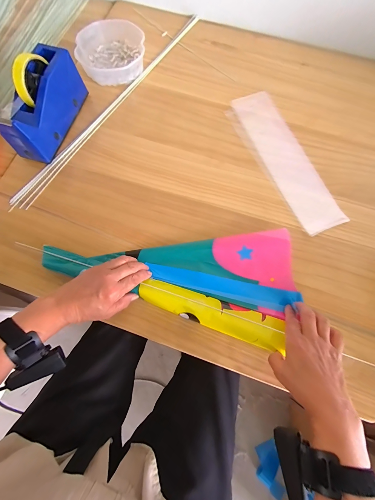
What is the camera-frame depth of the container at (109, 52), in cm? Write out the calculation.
Edges: (74, 52), (144, 52)
Real size across the view: about 16.3 cm
Apparent size = 144 - 74 = 70 px
Focal length: about 230 px
Distance = focal length * real size / apparent size = 230 * 16.3 / 70 = 53.6 cm
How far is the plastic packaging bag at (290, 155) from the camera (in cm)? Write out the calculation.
Edges: (243, 96), (328, 229)
Real size across the view: about 33.1 cm
Apparent size = sqrt((328 - 243)^2 + (229 - 96)^2) = 158 px
Distance = focal length * real size / apparent size = 230 * 33.1 / 158 = 48.2 cm
